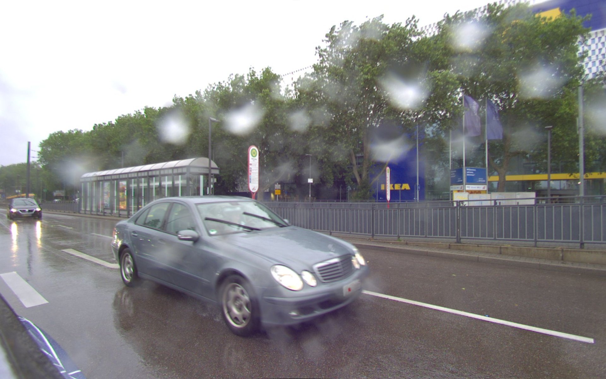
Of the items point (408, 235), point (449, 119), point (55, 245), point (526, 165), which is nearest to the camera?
point (408, 235)

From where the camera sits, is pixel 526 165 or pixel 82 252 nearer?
pixel 82 252

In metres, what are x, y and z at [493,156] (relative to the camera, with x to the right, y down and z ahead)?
(22.04, -3.48, 35.60)

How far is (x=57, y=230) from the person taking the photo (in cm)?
1399

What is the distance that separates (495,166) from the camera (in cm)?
3316

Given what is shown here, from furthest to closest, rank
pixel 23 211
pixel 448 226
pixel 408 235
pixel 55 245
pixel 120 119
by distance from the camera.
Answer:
1. pixel 120 119
2. pixel 23 211
3. pixel 55 245
4. pixel 408 235
5. pixel 448 226

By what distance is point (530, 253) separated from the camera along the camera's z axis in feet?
20.4

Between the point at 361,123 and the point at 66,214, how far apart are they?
27.1 m

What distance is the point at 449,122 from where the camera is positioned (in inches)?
1039

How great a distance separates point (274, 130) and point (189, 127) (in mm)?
10352

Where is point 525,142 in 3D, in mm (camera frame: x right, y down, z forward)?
(21436, -4215, 29729)

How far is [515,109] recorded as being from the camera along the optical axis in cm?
2871

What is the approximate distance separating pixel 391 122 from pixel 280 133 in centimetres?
2094

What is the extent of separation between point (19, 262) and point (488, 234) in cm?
1052

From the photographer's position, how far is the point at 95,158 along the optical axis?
62350mm

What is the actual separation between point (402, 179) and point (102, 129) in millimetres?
57741

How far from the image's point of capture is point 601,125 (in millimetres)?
25473

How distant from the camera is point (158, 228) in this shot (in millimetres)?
4882

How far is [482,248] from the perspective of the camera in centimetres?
670

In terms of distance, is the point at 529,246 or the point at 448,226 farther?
the point at 448,226

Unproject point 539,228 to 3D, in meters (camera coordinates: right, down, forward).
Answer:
(4.78, 0.76, 6.23)

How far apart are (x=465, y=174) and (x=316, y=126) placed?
14.6 meters

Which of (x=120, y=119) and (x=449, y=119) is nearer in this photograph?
(x=449, y=119)
